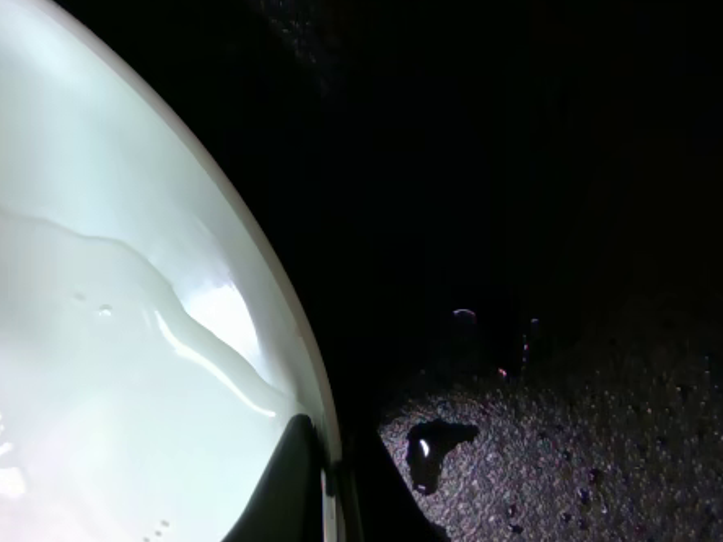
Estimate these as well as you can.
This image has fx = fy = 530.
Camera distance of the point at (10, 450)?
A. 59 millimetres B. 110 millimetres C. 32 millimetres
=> B
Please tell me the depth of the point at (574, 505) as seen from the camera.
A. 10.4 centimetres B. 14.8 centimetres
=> A
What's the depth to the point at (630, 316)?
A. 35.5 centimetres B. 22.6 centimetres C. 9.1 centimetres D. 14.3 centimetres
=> C
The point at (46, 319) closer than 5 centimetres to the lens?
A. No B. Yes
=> A
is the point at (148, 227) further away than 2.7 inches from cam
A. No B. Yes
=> B
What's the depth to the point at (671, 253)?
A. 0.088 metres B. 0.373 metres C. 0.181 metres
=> A
